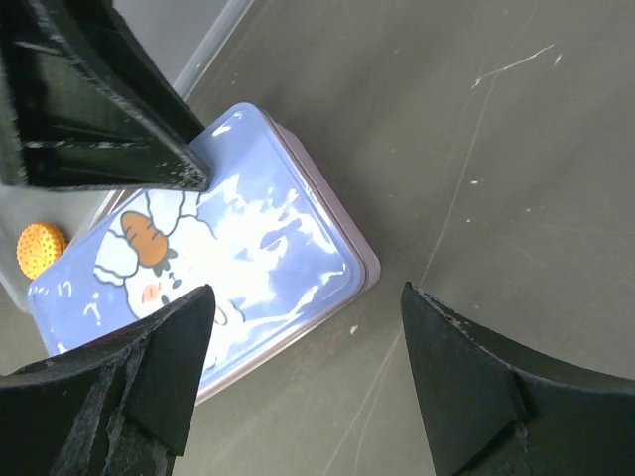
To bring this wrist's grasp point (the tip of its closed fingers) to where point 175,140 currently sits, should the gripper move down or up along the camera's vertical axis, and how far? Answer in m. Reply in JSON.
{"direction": "up", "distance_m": 0.068}

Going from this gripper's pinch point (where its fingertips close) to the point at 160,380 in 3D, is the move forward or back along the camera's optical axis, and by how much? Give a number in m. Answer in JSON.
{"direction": "back", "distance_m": 0.053}

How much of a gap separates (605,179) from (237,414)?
251 millimetres

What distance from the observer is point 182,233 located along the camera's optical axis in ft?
0.697

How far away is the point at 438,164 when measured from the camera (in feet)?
0.704

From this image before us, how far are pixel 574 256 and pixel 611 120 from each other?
0.068 metres

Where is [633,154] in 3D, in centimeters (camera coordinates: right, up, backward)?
(15.0, 4.1, -18.2)

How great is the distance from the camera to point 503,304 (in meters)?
0.202

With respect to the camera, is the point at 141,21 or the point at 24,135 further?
the point at 141,21

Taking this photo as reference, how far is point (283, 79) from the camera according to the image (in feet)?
0.817

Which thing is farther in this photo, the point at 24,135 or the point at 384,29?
the point at 384,29

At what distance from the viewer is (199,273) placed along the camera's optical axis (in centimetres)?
20.8

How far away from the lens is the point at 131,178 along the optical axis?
0.620 feet

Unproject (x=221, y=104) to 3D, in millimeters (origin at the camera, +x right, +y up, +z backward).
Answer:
(-65, 93, -265)

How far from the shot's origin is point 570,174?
0.629 feet

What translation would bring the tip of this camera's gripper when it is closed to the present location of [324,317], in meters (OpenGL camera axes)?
(0.007, -0.018, -0.044)

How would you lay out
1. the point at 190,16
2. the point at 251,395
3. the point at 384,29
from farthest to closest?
the point at 190,16
the point at 251,395
the point at 384,29

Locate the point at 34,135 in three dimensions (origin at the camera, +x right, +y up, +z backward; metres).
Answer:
(-0.117, 0.044, -0.159)

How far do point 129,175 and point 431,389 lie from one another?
164 millimetres

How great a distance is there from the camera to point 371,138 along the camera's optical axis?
0.748 ft

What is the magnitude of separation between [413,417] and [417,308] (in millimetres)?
119

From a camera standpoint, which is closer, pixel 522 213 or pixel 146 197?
pixel 522 213

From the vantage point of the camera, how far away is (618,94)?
0.184 meters

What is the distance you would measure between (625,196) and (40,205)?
1.342 feet

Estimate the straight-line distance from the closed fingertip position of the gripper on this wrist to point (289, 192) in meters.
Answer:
0.059

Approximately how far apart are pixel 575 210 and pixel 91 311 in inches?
10.63

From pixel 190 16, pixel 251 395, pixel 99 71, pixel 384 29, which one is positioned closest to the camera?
pixel 99 71
